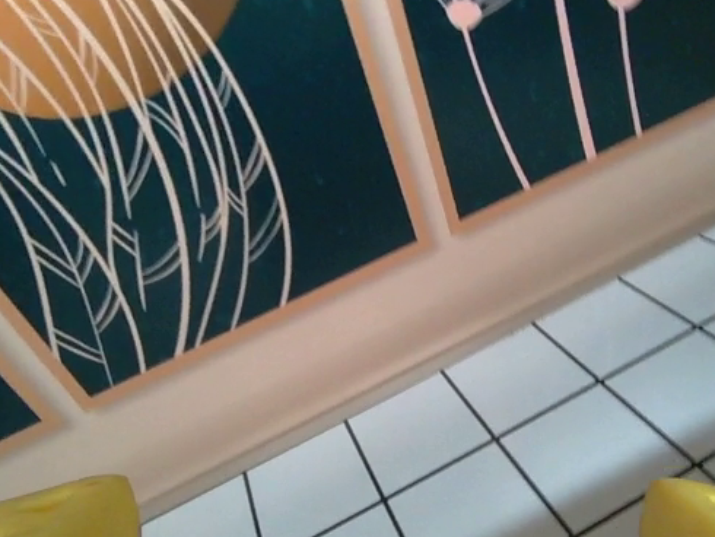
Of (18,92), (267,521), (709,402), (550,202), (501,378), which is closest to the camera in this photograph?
(18,92)

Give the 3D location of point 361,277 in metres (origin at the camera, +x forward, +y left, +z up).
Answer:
(0.513, -0.004, -0.009)

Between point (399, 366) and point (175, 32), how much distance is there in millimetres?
339

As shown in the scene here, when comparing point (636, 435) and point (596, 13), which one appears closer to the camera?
point (636, 435)

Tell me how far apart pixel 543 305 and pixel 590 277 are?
5.9 centimetres

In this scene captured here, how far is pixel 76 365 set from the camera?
463mm

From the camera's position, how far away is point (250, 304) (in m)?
0.489

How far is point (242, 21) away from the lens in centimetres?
40.4

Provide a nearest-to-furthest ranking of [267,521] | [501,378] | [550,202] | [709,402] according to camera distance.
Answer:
1. [709,402]
2. [267,521]
3. [501,378]
4. [550,202]

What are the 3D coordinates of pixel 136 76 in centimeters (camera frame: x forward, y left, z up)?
(39.7, 14.8, 12.8)

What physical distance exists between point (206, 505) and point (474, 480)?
9.14 inches

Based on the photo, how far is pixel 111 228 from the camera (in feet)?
1.413

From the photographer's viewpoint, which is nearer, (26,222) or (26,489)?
(26,222)

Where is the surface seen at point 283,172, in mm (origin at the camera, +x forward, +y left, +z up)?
(454, 57, 74)

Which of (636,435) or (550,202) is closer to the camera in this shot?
(636,435)

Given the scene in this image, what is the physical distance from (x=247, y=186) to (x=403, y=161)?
12.9 centimetres

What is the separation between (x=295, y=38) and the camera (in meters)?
0.419

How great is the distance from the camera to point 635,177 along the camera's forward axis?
1.852 ft

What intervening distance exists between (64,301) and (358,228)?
0.770ft

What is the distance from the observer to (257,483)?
0.492 meters

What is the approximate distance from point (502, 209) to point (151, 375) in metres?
0.342

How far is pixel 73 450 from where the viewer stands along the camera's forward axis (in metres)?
0.490

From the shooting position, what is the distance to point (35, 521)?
0.246ft
